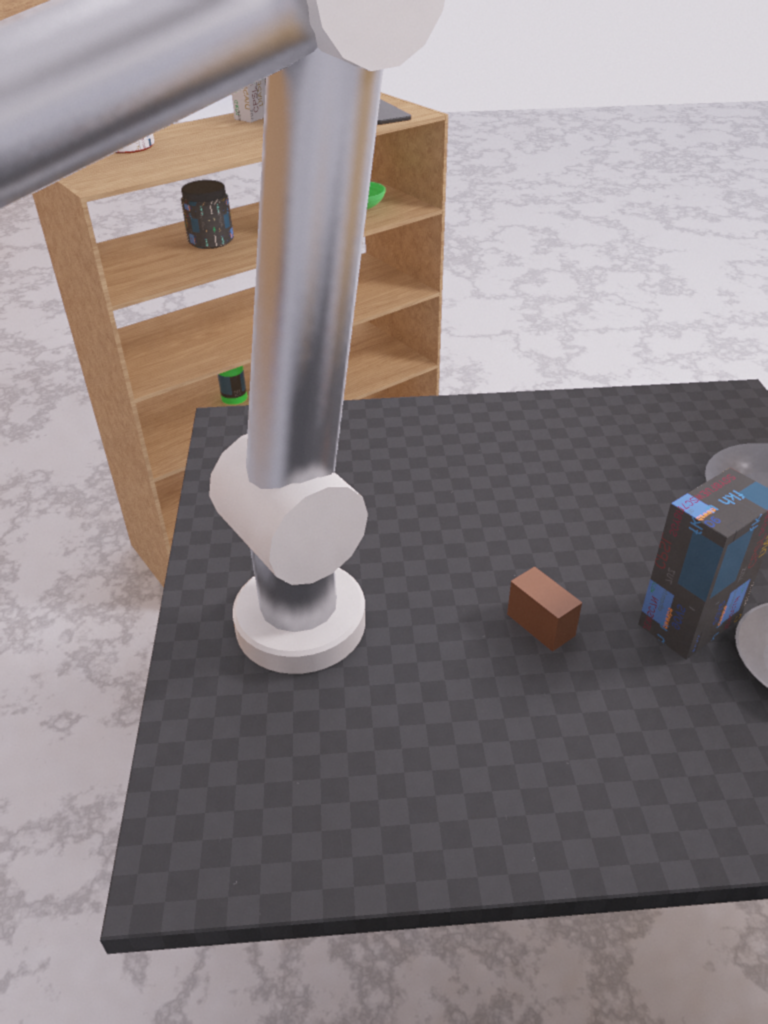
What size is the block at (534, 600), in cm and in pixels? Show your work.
Actual size ≈ 8.9 cm
Endpoints: (511, 581), (575, 634)
Apparent size = √((575 − 511)² + (634 − 581)²) = 83 px
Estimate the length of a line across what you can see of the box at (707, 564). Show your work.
Actual size ≈ 20.0 cm
Endpoints: (683, 657), (733, 470)
Apparent size = √((733 − 683)² + (657 − 470)²) = 194 px
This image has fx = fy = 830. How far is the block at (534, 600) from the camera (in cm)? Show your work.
Distance = focal length × actual size ÷ apparent size = 830 × 8.9 ÷ 83 = 89.0 cm
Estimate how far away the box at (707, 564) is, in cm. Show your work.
Distance = focal length × actual size ÷ apparent size = 830 × 20.0 ÷ 194 = 85.6 cm
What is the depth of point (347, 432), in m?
1.20
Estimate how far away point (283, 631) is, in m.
0.86
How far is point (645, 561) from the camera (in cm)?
98.8
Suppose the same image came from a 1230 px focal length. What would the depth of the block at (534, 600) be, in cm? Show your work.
Distance = focal length × actual size ÷ apparent size = 1230 × 8.9 ÷ 83 = 131.9 cm
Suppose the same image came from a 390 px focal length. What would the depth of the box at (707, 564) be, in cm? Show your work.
Distance = focal length × actual size ÷ apparent size = 390 × 20.0 ÷ 194 = 40.2 cm
